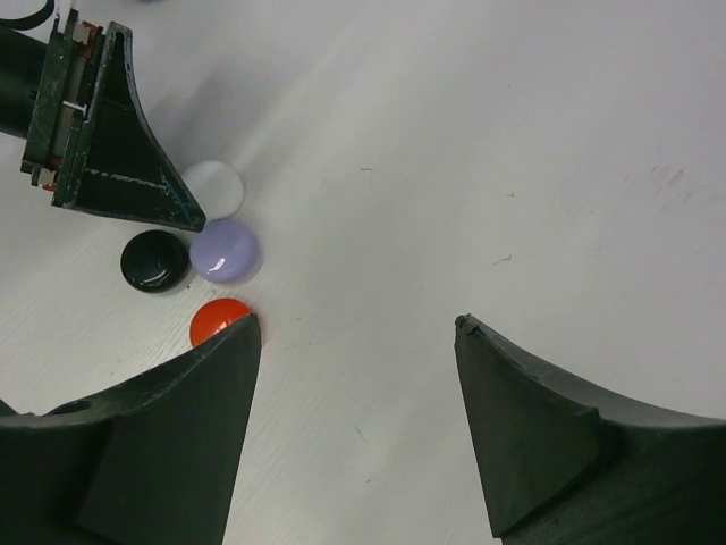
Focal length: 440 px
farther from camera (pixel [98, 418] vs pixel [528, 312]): Pixel [528, 312]
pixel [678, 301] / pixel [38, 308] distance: 508 millimetres
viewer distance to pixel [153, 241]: 331 millimetres
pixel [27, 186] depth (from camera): 353 millimetres
